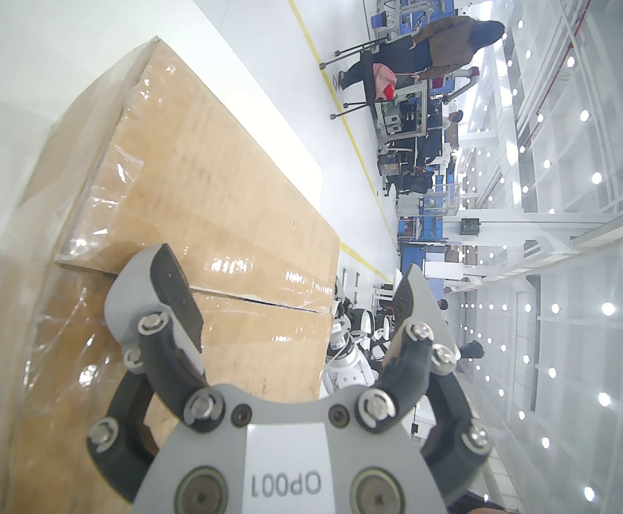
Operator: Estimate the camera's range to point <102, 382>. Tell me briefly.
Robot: The camera is separated from point <102, 382> by 0.09 m.
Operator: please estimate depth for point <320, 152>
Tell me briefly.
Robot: The range from the camera to point <320, 152> is 2.28 m.
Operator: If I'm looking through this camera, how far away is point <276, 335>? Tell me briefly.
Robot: The scene depth at point <276, 335> is 0.20 m.
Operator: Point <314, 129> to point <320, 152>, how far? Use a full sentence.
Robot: Measured in 3D, the distance from point <314, 129> to point <320, 152> is 0.23 m.
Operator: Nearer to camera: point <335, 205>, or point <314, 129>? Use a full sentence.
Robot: Between point <335, 205> and point <314, 129>, the lens is nearest to point <314, 129>.
